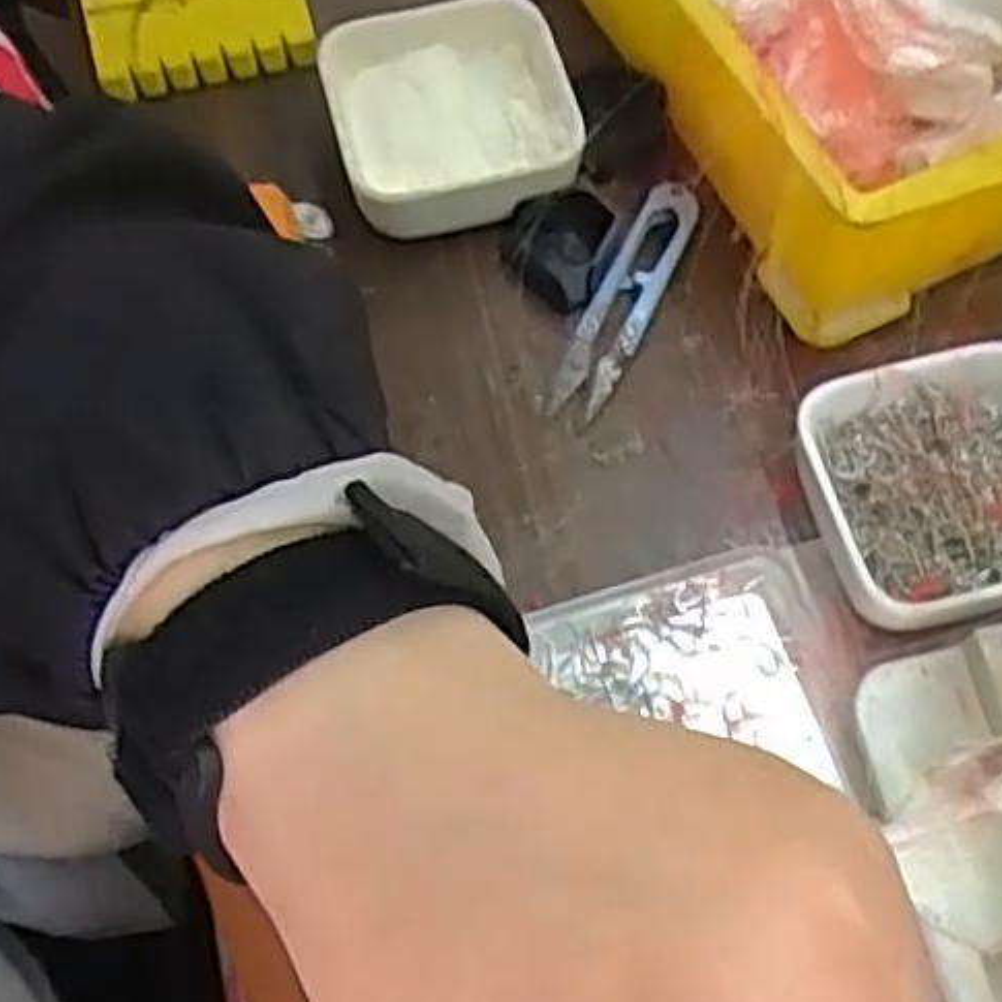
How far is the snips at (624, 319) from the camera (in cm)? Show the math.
Edge pixels: (684, 183), (570, 412)
Real span ≈ 8.8 cm
Span in the image = √((684 - 570)² + (412 - 183)²) = 256 px
Focal length ≈ 1230 px
Distance from the camera = focal length · real span / span in the image = 1230 · 8.8 / 256 = 42.3 cm
